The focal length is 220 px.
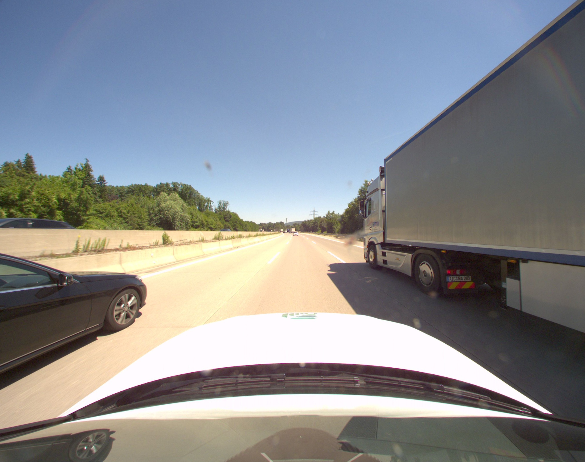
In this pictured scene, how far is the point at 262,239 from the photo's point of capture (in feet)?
137

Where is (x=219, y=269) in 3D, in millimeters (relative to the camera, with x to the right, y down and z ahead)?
(-3324, 1672, 9442)

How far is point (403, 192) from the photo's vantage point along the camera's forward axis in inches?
236

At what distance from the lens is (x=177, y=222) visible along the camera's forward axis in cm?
5299

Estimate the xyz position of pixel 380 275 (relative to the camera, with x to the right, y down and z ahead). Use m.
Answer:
(2.85, 1.55, 7.48)

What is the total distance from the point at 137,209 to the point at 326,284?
4772 centimetres

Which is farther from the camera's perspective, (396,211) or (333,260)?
(333,260)

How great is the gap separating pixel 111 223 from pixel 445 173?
4528 cm

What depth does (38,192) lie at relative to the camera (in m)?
28.3

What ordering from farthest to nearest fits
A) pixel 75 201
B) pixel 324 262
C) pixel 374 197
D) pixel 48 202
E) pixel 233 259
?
1. pixel 75 201
2. pixel 48 202
3. pixel 233 259
4. pixel 324 262
5. pixel 374 197

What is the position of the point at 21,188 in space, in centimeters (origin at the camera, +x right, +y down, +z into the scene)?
(-3425, -507, 2721)

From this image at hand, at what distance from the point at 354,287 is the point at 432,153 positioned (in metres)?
3.69

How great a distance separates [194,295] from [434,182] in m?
6.13

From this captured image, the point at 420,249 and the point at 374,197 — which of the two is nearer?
the point at 420,249

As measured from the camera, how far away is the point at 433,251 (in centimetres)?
522

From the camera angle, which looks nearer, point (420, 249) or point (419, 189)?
point (419, 189)

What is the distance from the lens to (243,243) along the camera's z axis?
26.7 m

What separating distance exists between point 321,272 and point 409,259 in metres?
3.13

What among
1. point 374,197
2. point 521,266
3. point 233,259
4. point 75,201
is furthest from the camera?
point 75,201

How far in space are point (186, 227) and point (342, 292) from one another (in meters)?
60.4

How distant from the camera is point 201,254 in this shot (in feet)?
49.0

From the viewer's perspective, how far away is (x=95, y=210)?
3783 centimetres

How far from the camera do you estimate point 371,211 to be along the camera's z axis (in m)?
8.71
